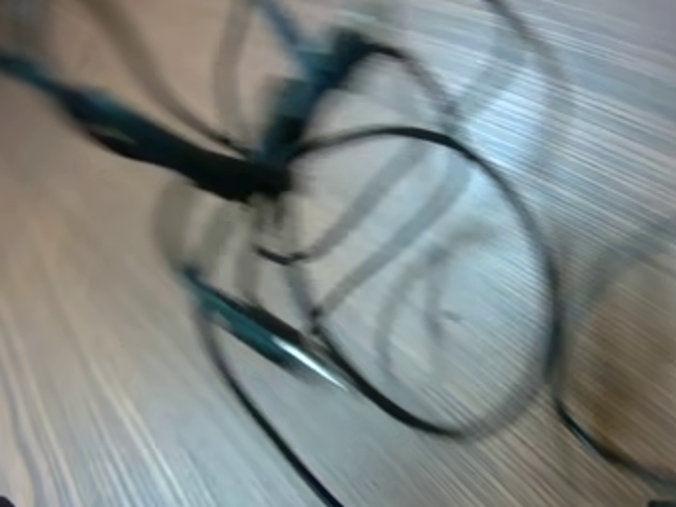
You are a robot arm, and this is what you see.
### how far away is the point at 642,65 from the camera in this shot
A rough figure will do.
27 cm

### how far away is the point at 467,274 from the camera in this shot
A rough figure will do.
29 cm

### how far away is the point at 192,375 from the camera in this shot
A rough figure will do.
39 cm

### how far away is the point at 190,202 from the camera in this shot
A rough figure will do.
44 cm

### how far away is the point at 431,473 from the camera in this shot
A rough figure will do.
28 cm

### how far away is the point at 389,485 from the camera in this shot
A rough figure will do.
29 cm

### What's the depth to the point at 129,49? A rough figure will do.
55 cm

